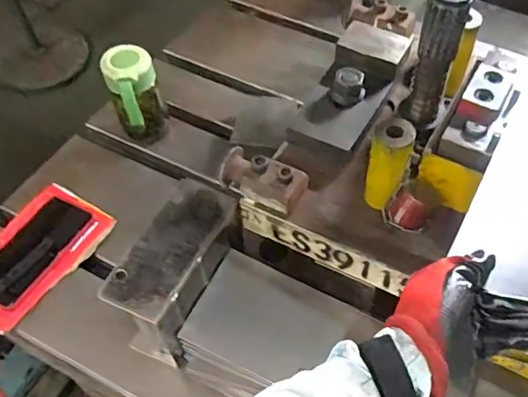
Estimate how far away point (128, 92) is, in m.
0.708
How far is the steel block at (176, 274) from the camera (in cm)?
58.7
